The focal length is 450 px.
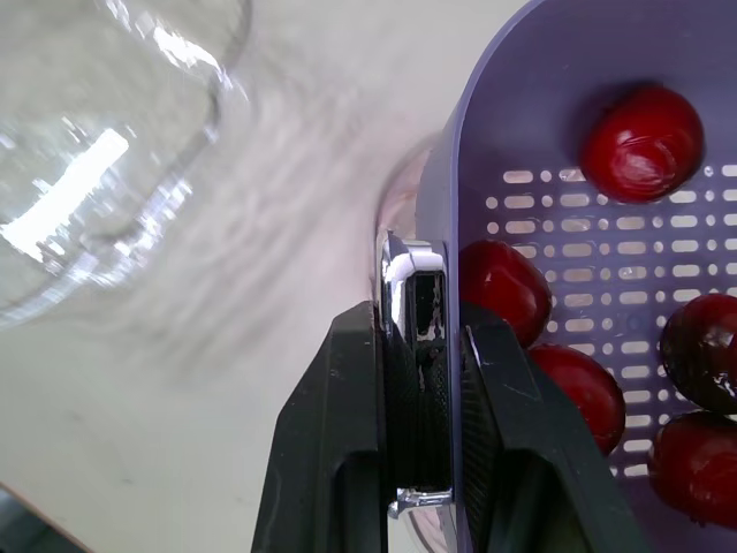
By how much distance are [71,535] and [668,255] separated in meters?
0.253

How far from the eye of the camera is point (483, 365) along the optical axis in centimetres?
6.7

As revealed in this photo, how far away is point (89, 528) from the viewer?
18.8cm

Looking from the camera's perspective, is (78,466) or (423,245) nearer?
(423,245)

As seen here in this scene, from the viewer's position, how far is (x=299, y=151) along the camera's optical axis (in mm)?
211

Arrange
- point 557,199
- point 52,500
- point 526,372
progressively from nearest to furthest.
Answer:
point 526,372 < point 557,199 < point 52,500

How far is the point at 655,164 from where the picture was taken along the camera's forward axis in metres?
0.122

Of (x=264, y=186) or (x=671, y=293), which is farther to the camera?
(x=264, y=186)

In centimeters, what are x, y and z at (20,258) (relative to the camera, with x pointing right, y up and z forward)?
(-14.9, 0.8, 19.1)

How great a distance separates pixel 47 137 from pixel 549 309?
0.218 m

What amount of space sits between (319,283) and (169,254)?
68 millimetres

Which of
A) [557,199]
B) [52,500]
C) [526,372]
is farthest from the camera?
[52,500]

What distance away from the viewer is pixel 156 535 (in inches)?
7.52

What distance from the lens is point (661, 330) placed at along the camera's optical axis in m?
0.142

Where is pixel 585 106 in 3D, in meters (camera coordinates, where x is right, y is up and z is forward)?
(0.060, 0.048, 0.124)

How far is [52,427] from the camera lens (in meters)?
0.189

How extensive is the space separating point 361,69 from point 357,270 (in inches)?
3.84

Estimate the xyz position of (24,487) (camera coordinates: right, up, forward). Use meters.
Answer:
(-0.143, -0.088, 0.186)

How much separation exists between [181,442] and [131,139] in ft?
0.451

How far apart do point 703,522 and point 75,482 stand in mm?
230

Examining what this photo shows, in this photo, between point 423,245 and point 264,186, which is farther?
point 264,186

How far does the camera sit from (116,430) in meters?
0.192

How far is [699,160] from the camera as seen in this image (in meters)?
0.125
